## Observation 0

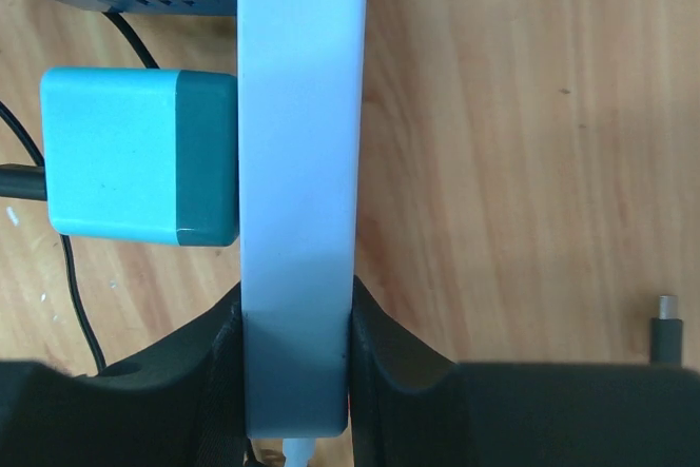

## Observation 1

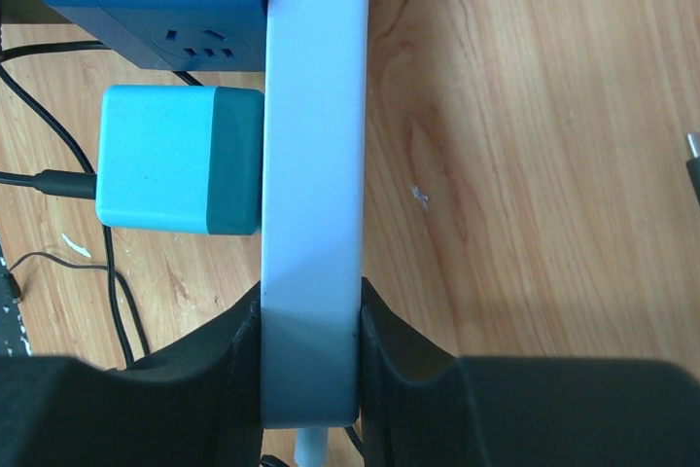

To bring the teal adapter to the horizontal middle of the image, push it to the right.
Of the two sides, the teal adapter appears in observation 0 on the left.
